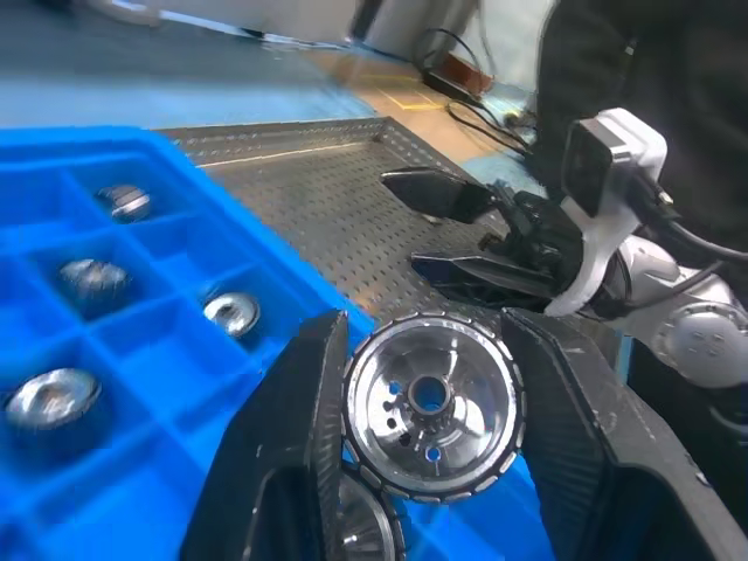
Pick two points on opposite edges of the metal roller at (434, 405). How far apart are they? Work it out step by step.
Real span: about 3.7 cm
Endpoints: (434, 312), (434, 501)
Span in the image = 501 - 312 = 189 px
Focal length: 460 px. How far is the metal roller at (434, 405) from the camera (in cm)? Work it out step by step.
Distance = focal length * real span / span in the image = 460 * 3.7 / 189 = 9.0 cm
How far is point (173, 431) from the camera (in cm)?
18.5
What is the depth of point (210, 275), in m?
0.293
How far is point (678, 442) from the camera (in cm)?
6.4
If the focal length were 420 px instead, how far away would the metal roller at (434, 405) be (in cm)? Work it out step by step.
Distance = focal length * real span / span in the image = 420 * 3.7 / 189 = 8.2 cm
